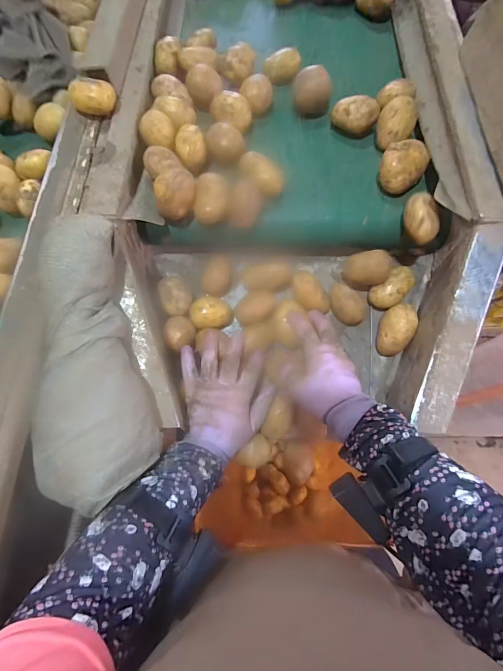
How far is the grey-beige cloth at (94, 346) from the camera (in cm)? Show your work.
Opposite edges: (94, 216), (94, 517)
Physical size: about 30.7 cm
Size in the image = 517 - 216 = 301 px
Focal length: about 350 px
Distance from the camera = focal length * physical size / size in the image = 350 * 30.7 / 301 = 35.7 cm
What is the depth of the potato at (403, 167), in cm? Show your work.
Opposite edges: (402, 140), (402, 195)
Physical size: about 7.0 cm
Size in the image = 195 - 140 = 55 px
Distance from the camera = focal length * physical size / size in the image = 350 * 7.0 / 55 = 44.5 cm
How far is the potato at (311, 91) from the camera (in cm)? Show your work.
Opposite edges: (312, 65), (312, 118)
Physical size: about 7.6 cm
Size in the image = 118 - 65 = 53 px
Distance from the camera = focal length * physical size / size in the image = 350 * 7.6 / 53 = 50.2 cm
